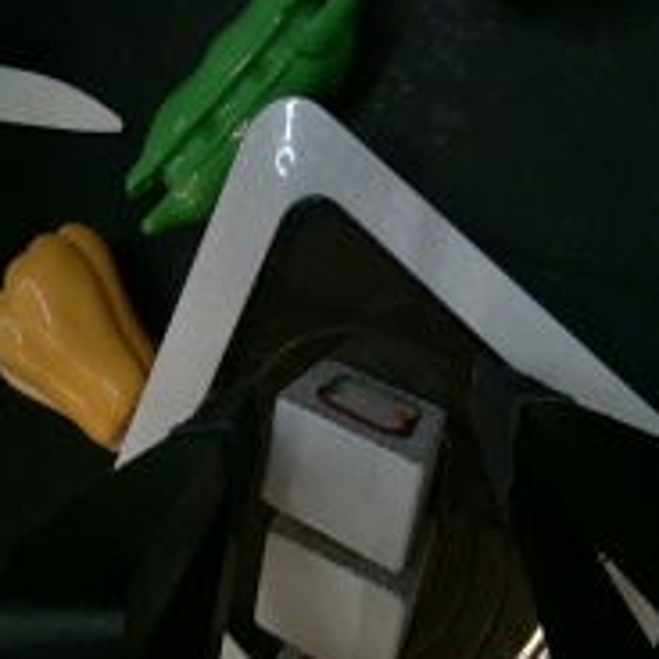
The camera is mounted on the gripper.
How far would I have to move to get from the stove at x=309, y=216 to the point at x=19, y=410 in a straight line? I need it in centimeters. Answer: Roughly 18.7 centimeters in a straight line.
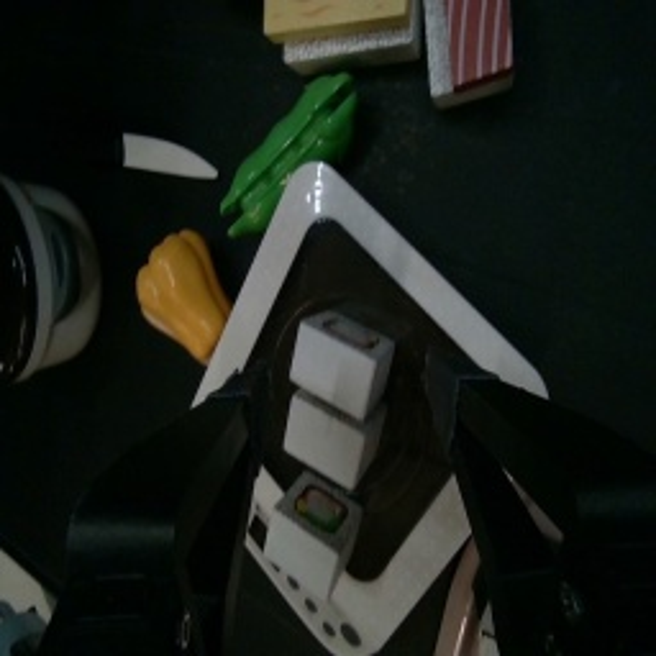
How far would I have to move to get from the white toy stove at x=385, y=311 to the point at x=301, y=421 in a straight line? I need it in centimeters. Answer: Roughly 6.3 centimeters in a straight line.
